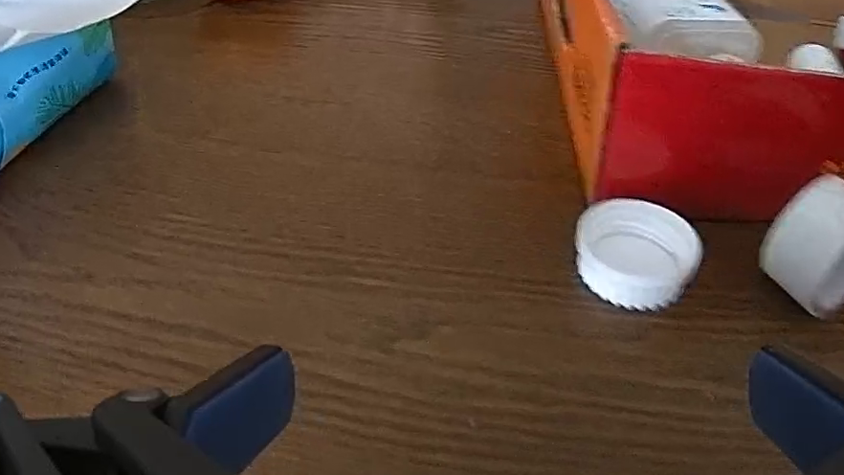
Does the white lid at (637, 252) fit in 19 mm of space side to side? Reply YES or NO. NO
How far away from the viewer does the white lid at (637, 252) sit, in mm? 240 mm
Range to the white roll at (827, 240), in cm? 22.0 cm
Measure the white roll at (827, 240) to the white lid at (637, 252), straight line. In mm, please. 64 mm
